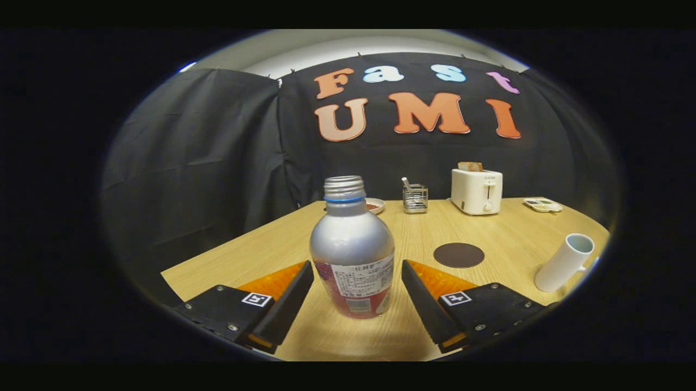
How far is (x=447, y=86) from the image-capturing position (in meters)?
0.591

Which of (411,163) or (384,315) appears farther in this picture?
(411,163)

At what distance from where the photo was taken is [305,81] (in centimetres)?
92.3

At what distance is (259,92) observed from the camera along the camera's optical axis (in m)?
0.888

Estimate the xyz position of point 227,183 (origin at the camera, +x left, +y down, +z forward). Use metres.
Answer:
(0.735, -0.128, 0.855)

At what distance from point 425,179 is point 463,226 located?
456 mm

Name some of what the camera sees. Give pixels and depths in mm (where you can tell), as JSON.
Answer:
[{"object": "wire holder", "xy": [416, 198]}, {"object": "white toaster", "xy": [476, 190], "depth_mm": 462}, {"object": "small dish", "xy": [374, 205]}, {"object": "white cup", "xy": [565, 262]}, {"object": "round dark coaster", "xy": [459, 255]}, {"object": "small tray", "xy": [541, 205]}]

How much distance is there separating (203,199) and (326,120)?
891mm

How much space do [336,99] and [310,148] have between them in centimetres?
40.9

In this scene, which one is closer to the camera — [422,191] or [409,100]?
[422,191]

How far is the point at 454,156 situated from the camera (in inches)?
28.63

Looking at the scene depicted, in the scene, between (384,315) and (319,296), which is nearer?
(384,315)

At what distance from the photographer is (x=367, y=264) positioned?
132mm

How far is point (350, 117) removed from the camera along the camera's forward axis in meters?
0.899

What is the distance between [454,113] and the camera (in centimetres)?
64.2

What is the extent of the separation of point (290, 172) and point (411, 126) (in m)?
0.884

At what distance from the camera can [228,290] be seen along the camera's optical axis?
0.075 meters

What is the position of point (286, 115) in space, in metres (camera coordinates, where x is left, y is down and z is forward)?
(0.478, -0.726, 1.081)
